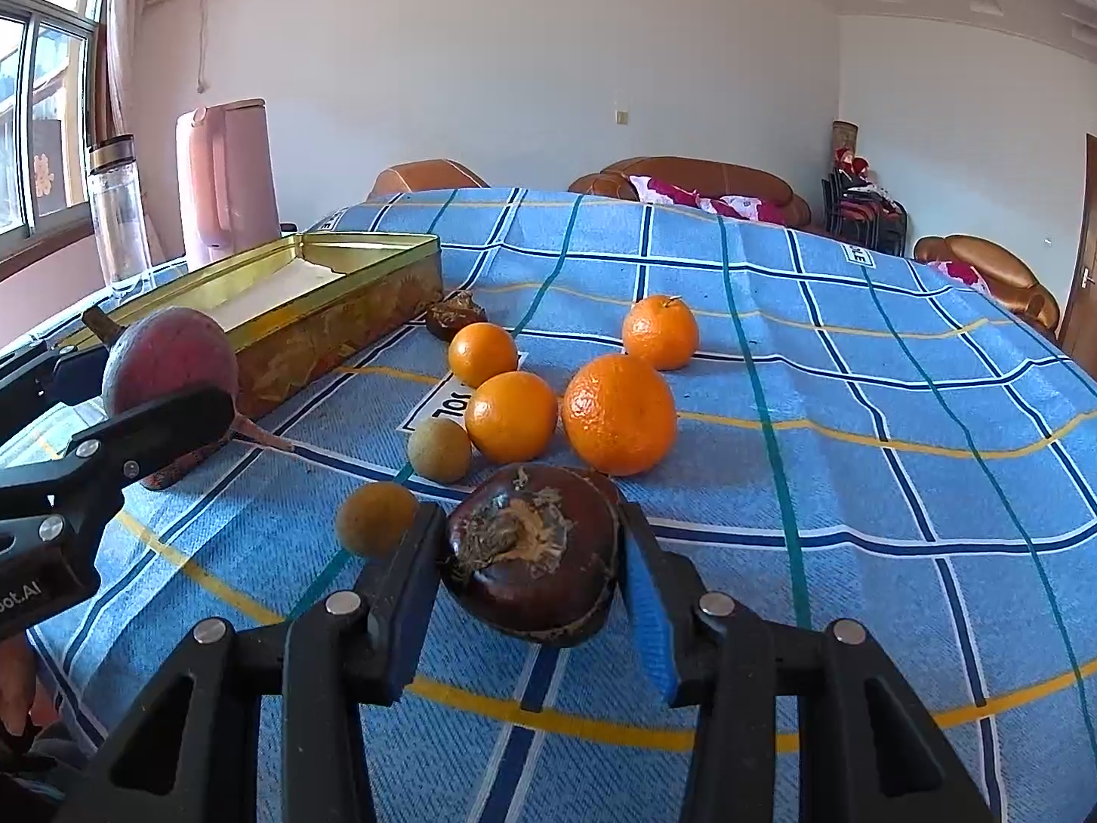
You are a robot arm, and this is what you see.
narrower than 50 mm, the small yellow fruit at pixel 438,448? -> Yes
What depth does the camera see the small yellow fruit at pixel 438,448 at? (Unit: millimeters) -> Somewhere near 174 mm.
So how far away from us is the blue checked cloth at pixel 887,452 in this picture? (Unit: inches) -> 7.4 in, roughly.
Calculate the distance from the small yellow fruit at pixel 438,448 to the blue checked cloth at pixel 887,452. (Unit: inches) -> Roughly 8.8 in in a straight line.
